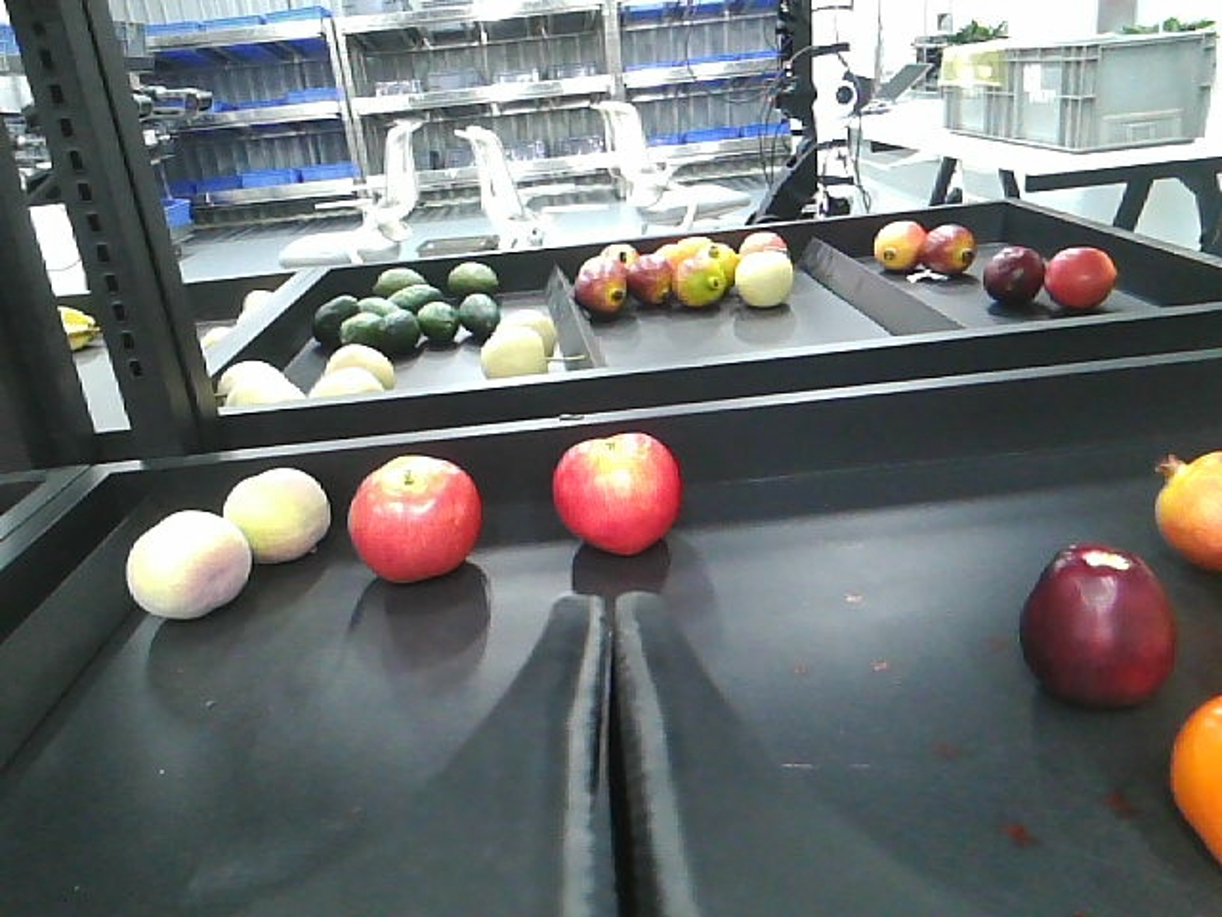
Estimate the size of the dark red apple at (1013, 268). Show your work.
Physical size ≈ 7.4 cm
Edges: (1013, 247), (1013, 304)
Size in pixels = 304 - 247 = 57 px
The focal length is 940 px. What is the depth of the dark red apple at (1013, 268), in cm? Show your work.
Distance = focal length · physical size / size in pixels = 940 · 7.4 / 57 = 122.0 cm
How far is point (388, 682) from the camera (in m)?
0.610
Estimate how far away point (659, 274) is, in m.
1.412
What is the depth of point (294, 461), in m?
0.816
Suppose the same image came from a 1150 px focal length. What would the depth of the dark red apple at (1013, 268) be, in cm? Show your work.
Distance = focal length · physical size / size in pixels = 1150 · 7.4 / 57 = 149.3 cm
